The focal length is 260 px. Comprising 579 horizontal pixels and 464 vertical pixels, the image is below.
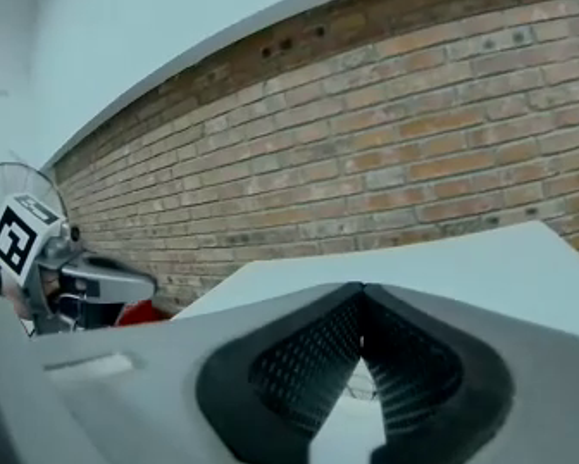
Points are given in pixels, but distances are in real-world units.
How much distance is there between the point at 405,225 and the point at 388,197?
0.304 ft

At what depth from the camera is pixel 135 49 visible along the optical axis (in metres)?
0.815

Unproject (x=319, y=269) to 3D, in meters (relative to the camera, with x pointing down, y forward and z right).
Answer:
(0.093, 0.652, 0.071)

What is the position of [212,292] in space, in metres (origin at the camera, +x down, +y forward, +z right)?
(0.157, 0.712, -0.198)

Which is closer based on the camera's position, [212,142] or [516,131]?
[516,131]

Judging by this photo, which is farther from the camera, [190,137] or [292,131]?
[190,137]

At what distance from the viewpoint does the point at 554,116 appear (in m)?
0.377

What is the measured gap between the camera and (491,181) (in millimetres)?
520

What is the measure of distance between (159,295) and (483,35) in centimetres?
178.7

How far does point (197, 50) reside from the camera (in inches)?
27.77

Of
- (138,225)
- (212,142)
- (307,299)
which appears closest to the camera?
(307,299)

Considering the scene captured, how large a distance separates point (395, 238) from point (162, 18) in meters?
1.056

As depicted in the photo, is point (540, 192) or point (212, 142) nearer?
point (540, 192)

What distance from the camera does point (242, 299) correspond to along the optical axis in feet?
2.053

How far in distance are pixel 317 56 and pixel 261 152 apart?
352 millimetres

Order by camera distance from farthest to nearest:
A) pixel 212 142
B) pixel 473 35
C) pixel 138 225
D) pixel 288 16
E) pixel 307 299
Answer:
pixel 138 225 → pixel 212 142 → pixel 288 16 → pixel 473 35 → pixel 307 299

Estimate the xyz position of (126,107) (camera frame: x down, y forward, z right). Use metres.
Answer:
(-0.541, 1.154, -0.831)

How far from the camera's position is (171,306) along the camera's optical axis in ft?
4.710

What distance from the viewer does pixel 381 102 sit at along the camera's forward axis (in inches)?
23.24

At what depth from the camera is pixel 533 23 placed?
31.0 centimetres

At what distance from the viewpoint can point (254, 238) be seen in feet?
3.163

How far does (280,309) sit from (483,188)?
0.667 metres

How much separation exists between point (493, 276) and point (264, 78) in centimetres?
80.2
